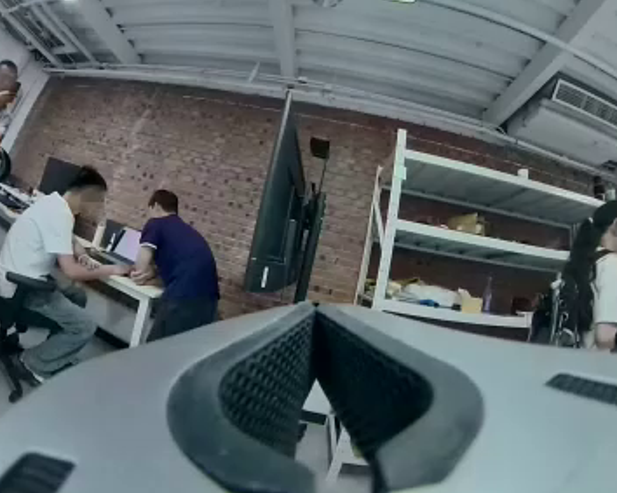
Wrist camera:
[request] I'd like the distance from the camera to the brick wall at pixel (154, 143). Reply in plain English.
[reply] Its depth is about 2.20 m.
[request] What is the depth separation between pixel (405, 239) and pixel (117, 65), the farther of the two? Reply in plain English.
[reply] Around 0.37 m deeper.
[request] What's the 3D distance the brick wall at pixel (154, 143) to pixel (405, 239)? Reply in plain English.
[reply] Roughly 2.41 m in a straight line.
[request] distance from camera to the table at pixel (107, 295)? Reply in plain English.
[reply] Looks like 2.03 m.
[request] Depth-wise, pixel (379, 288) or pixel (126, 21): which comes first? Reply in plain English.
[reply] Pixel (379, 288) is the nearer one.
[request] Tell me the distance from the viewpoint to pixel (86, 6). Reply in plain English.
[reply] It's roughly 1.36 m from the lens.
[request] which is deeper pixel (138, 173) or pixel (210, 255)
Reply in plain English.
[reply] That's pixel (138, 173).
